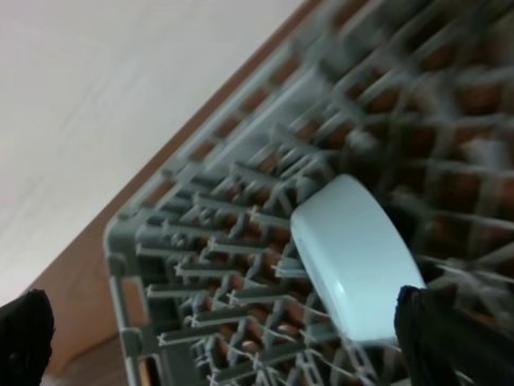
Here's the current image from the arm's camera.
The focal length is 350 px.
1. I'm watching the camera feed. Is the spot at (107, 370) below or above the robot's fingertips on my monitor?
below
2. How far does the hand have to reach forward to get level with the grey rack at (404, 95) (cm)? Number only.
23.4
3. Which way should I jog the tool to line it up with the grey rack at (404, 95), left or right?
right
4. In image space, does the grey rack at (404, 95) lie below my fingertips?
no
